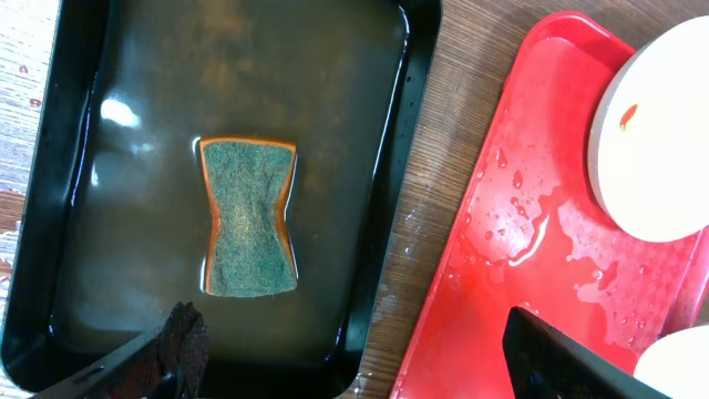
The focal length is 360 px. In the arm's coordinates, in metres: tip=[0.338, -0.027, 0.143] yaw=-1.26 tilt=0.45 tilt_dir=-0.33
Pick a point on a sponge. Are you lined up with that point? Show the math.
Sponge: at (249, 216)
Going straight down, the gripper lands at: (291, 229)
Gap right in the image ≈ -0.026 m
Gap up in the image ≈ 0.014 m
Image right, in the arm's axes = (cos(yaw), sin(yaw)) = (cos(-1.26), sin(-1.26)) = (0.306, -0.952)
Image up, in the arm's axes = (-sin(yaw), cos(yaw)) = (0.952, 0.306)
Move = gap right × image right + gap up × image up = -0.026 × (0.306, -0.952) + 0.014 × (0.952, 0.306) = (0.005, 0.029) m
Target = tip + move = (0.338, -0.027) + (0.005, 0.029) = (0.343, 0.002) m
Distance to move = √(0.005² + 0.029²) = 0.029 m
Lined up (within 0.02 m)? 0.029 ≥ 0.02, so no
